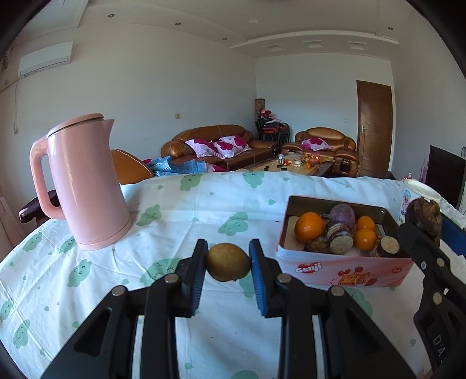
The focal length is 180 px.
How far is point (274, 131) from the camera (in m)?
3.67
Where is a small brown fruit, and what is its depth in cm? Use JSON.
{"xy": [227, 263], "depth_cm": 9.8}
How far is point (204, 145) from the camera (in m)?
2.38
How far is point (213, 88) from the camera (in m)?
3.04
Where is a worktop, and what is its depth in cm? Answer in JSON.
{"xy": [174, 216], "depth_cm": 34.0}
